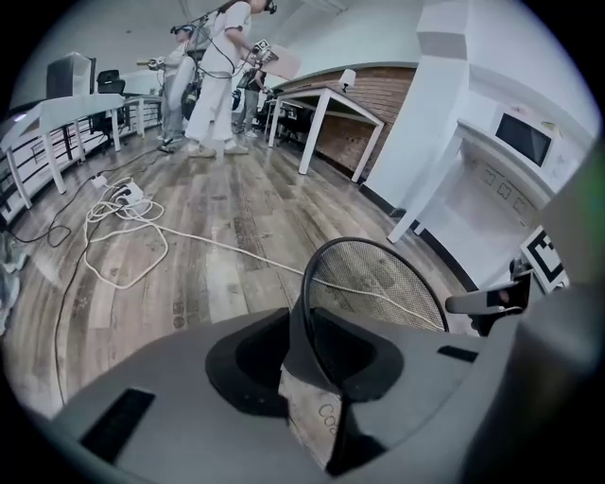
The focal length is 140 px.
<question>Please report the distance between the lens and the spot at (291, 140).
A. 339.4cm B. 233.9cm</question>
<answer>B. 233.9cm</answer>
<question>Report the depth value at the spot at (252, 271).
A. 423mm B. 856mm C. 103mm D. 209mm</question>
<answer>A. 423mm</answer>
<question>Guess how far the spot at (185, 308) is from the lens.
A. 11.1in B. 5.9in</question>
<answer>A. 11.1in</answer>
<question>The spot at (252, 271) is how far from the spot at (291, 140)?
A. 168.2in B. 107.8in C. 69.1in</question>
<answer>B. 107.8in</answer>
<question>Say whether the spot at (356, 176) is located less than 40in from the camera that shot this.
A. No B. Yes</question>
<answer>A. No</answer>
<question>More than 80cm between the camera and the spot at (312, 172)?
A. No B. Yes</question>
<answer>B. Yes</answer>
